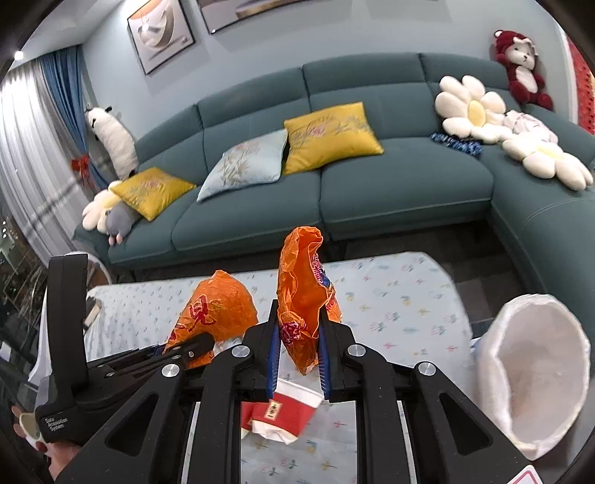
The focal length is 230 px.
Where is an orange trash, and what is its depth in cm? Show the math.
Pixel: (304, 288)
Endpoints: (278, 306), (334, 293)
Apparent size = √((334 - 278)² + (306 - 293)²) = 57 px
Real size ≈ 3.1 cm
Depth = focal length · real size / apparent size = 230 · 3.1 / 57 = 12.5 cm
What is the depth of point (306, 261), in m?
0.122
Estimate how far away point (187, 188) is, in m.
1.324
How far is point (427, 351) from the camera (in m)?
0.273
